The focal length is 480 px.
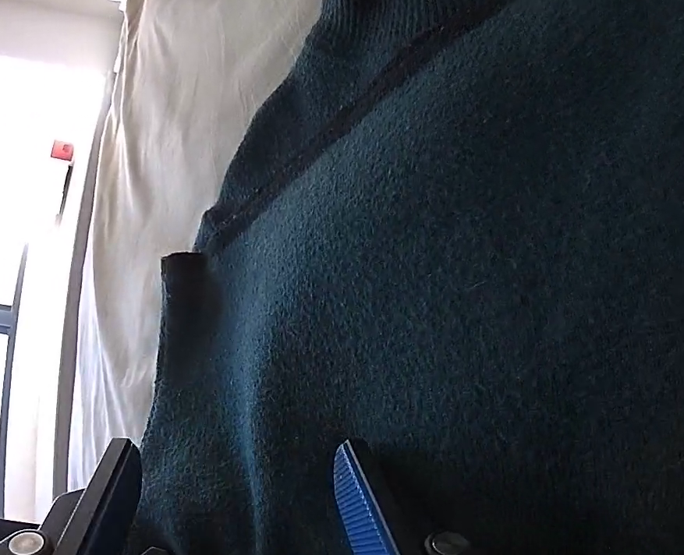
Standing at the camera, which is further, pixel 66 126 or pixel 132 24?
pixel 66 126

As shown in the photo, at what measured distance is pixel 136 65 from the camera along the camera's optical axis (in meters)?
0.668

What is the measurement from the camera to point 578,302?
104 millimetres

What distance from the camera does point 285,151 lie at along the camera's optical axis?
215 mm

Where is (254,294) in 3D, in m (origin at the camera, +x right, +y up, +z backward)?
(-0.038, -0.007, -0.208)

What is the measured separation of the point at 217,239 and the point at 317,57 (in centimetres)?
11.1

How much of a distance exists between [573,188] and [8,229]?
300.8cm

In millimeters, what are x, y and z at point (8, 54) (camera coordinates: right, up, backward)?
(-1413, 1078, -1624)

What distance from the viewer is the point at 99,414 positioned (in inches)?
16.50

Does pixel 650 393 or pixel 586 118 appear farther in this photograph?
pixel 586 118

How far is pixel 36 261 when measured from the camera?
7.618ft

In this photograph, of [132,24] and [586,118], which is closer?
[586,118]

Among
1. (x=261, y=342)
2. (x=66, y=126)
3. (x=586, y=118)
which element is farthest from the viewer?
(x=66, y=126)

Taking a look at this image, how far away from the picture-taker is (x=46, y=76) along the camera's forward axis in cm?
179.7

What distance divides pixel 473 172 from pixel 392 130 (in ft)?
0.130

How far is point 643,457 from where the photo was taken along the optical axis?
82 mm

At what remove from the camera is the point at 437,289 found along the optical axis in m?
0.138

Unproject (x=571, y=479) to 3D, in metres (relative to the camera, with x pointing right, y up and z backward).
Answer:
(0.054, -0.042, -0.093)

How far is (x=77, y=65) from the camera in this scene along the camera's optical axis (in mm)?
1845

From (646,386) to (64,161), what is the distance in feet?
9.577

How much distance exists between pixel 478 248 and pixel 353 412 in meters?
0.065

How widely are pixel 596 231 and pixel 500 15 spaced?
0.257 feet

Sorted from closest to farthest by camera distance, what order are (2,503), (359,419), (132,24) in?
1. (359,419)
2. (132,24)
3. (2,503)
